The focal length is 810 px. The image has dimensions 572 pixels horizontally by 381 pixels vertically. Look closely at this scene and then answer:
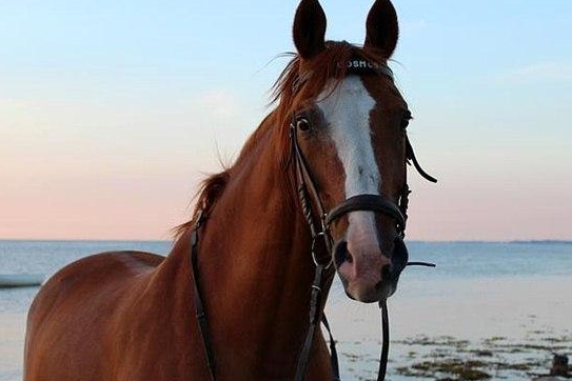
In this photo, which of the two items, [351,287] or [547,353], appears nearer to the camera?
[351,287]

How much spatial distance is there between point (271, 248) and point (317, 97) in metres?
0.61

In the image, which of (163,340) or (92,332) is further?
(92,332)

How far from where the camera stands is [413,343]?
23369mm

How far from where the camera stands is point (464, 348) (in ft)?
72.8

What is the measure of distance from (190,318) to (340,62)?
1.16 metres

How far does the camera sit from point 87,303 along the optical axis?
441 centimetres

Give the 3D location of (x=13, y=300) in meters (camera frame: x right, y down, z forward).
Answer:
(-14.85, 5.99, 43.64)

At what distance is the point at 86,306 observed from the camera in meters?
4.35

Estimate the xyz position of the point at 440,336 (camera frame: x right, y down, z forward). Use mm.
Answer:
(4885, 4602, 25359)

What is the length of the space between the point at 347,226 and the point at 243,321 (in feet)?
2.56

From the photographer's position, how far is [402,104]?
270 cm

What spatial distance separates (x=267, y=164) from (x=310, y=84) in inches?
15.8

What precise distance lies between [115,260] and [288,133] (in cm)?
273

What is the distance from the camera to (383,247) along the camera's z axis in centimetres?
233

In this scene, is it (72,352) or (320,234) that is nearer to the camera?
(320,234)

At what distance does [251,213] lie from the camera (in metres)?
3.04

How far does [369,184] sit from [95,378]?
5.96 ft

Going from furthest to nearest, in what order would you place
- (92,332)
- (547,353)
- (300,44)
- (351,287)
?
1. (547,353)
2. (92,332)
3. (300,44)
4. (351,287)

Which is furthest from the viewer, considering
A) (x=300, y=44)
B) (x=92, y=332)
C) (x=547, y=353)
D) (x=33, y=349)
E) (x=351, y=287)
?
(x=547, y=353)

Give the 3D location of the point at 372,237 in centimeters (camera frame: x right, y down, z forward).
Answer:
(25, 13, 231)

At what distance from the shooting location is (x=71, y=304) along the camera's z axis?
4.80 m

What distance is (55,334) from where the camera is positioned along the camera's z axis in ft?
14.8
